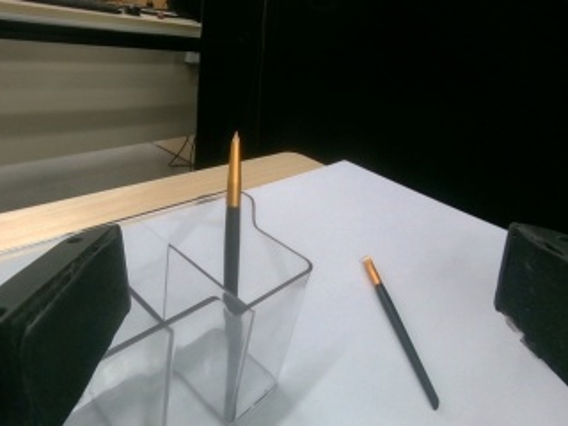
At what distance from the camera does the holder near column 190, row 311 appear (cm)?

~12.3 centimetres

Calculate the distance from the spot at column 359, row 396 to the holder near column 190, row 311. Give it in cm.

~15.1 centimetres

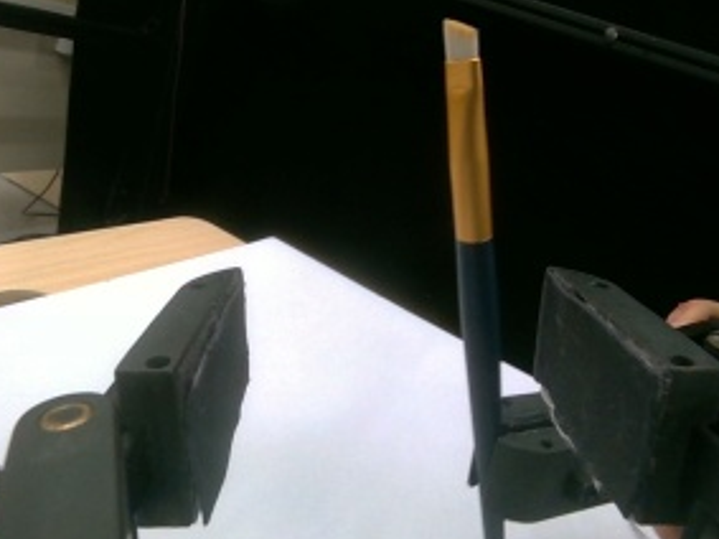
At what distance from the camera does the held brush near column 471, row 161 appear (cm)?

~10.9 centimetres

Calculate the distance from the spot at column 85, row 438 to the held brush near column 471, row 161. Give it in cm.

~8.2 centimetres

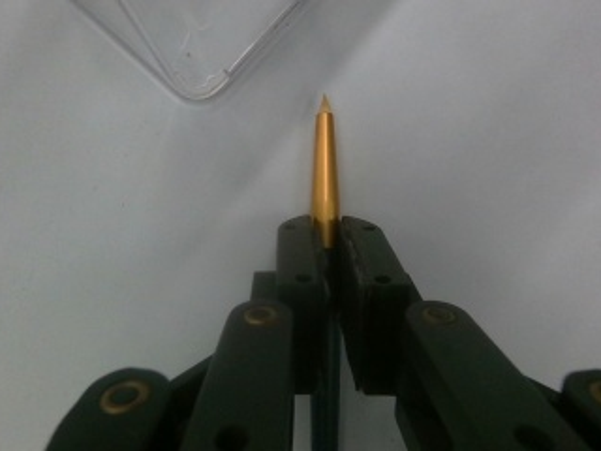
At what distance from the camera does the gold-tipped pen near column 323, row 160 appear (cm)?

~10.8 centimetres

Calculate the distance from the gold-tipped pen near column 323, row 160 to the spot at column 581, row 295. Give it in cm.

~8.3 centimetres

